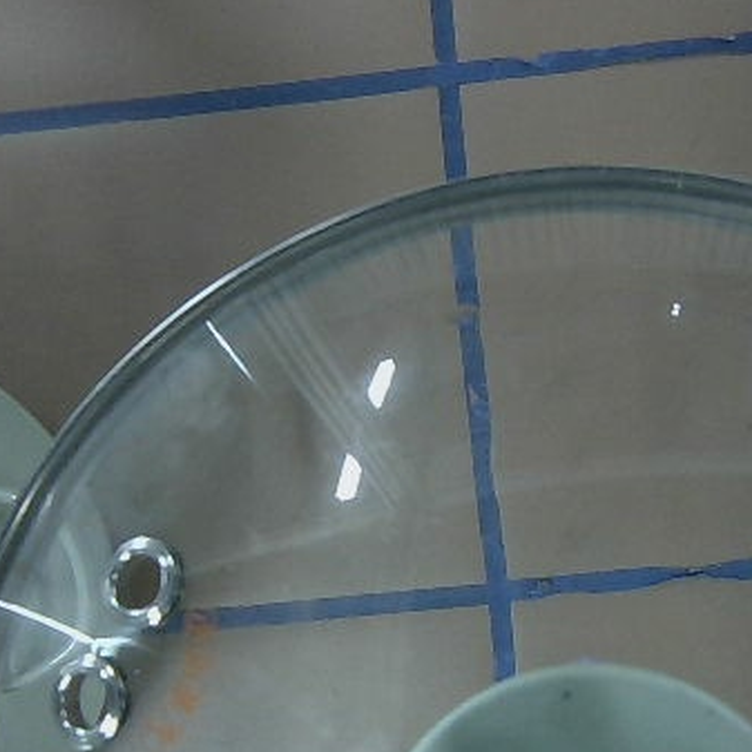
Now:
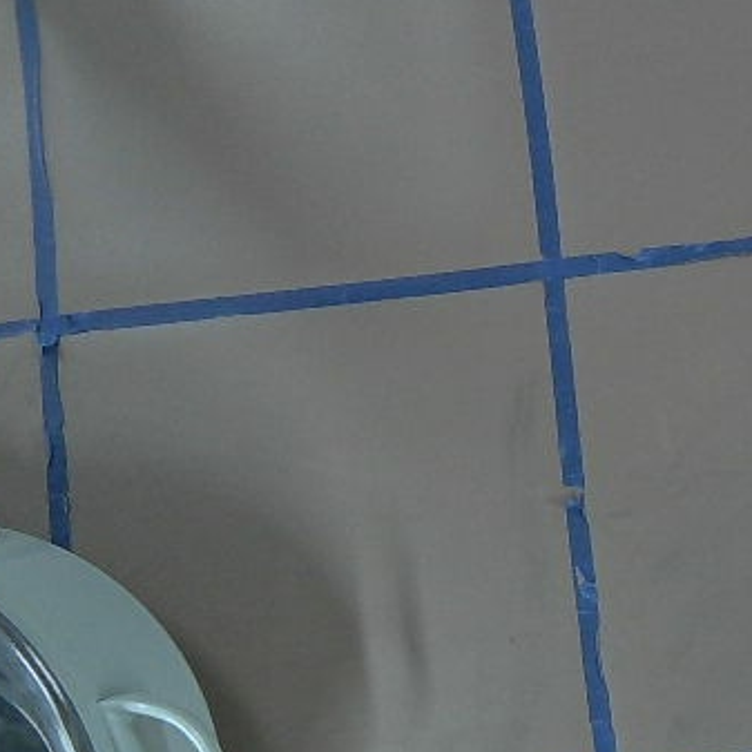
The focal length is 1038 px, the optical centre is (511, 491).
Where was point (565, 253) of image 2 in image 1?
[461, 57]
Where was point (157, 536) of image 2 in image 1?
[49, 349]
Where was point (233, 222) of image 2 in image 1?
[117, 21]
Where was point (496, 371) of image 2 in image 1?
[390, 182]
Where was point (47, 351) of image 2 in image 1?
out of view
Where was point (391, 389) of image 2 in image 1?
[283, 200]
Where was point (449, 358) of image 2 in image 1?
[342, 168]
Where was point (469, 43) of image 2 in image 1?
out of view
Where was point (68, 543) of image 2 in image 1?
out of view
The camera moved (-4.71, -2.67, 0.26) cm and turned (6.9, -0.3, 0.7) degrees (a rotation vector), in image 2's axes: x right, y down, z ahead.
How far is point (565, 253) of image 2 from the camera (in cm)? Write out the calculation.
Match in image 1: (461, 57)
Lens distortion: small
With the camera's turn undone = (461, 57) rotated by (-6.9, 0.3, -0.7) degrees = (464, 198)
Shift in x = 464 - 565 = -101 px
Pixels from centre = 464 - 511 = -47 px
Depth = (focal length * move right - pixels from centre * move ahead) / shift = (1038 * (-4.71) - (-47) * 0.26) / (-101) = (-4888.98 - (-12.22)) / (-101) = -4876.76 / (-101) = 48.3 cm
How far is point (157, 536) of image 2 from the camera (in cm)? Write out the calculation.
Match in image 1: (49, 349)
Lens distortion: small
With the camera's turn undone = (49, 349) rotated by (-6.9, 0.3, -0.7) degrees = (59, 481)
Shift in x = 59 - 157 = -98 px
Pixels from centre = 59 - 511 = -452 px
Depth = (focal length * move right - pixels from centre * move ahead) / shift = (1038 * (-4.71) - (-452) * 0.26) / (-98) = (-4888.98 - (-117.52)) / (-98) = -4771.46 / (-98) = 48.7 cm
